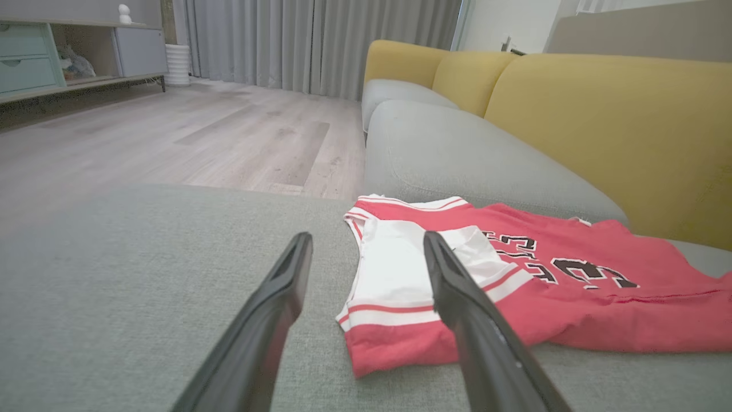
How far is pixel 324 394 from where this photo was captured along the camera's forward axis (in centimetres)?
14.8

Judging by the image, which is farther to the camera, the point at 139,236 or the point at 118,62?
the point at 118,62

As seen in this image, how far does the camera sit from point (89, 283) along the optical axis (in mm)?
193

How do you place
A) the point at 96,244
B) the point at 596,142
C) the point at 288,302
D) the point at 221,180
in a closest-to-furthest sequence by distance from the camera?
the point at 288,302
the point at 96,244
the point at 596,142
the point at 221,180

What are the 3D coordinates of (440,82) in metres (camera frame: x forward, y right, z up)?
(2.292, 0.613, 1.118)

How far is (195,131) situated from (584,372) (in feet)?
6.223

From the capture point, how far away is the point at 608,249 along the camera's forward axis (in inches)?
12.78

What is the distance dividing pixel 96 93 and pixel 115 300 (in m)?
2.773

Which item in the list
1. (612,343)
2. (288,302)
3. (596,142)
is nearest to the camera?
(288,302)

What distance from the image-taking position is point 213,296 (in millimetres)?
195

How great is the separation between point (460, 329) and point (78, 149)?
1.737 meters

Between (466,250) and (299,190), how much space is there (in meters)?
0.993

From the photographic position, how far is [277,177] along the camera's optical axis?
1.238 m

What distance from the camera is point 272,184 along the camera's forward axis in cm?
117.1

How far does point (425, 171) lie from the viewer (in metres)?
0.573

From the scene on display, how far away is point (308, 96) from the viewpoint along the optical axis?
3.114 m

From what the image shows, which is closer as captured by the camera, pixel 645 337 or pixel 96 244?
pixel 645 337

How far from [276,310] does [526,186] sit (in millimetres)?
626

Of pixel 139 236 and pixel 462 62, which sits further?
pixel 462 62

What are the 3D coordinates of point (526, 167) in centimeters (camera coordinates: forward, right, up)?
(65.9, 38.3, 11.9)

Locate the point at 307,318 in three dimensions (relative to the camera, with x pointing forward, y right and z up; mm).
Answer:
(188, -40, -68)

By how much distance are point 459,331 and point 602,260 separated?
12.80 inches

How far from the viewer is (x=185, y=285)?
0.659ft
